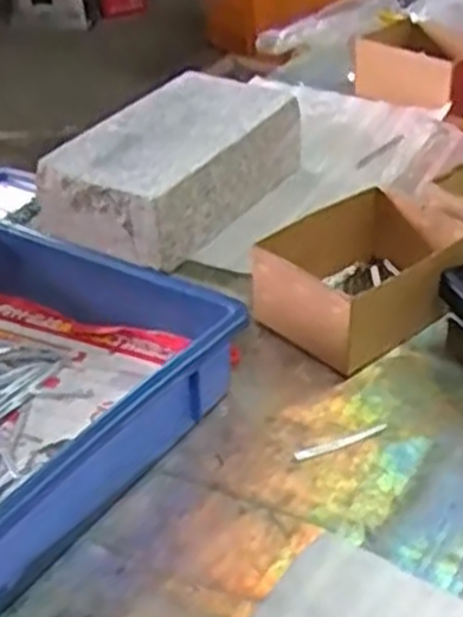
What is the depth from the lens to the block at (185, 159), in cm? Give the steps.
Opposite edges: (48, 235), (289, 91)
Physical size across the view ≈ 27.7 cm
Apparent size = √((289 - 48)² + (235 - 91)²) = 281 px
Focal length ≈ 840 px
Depth = focal length · physical size / apparent size = 840 · 27.7 / 281 = 82.8 cm
